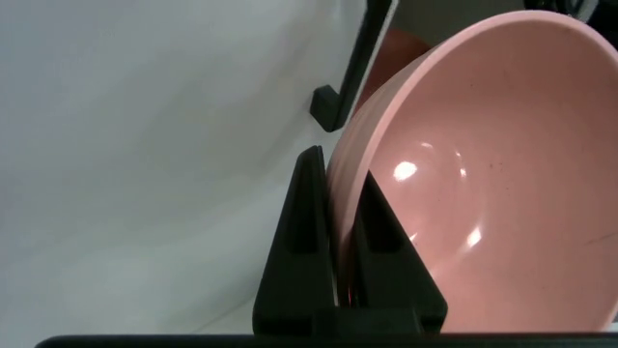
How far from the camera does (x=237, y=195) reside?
233 millimetres

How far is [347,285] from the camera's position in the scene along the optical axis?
0.082m

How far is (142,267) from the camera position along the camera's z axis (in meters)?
0.233

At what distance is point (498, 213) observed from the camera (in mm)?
162

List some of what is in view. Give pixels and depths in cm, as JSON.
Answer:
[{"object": "bowl", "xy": [483, 184], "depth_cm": 16.3}]

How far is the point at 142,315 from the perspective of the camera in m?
0.306

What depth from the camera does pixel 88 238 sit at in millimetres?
173

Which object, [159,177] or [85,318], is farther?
[85,318]

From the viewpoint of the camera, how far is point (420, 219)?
0.542 feet

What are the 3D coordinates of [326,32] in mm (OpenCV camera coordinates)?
(9, -74, 157)

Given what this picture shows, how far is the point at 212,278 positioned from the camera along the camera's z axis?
1.123 feet

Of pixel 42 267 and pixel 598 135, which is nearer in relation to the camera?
pixel 598 135

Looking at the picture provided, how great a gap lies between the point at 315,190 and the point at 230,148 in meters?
0.105

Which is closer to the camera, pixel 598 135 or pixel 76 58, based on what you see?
pixel 76 58

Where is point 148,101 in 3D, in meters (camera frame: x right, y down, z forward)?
(-0.066, -0.032, 0.129)

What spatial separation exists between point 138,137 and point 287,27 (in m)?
0.083

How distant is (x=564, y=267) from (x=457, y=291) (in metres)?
0.048

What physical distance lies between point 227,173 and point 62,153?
0.301 ft
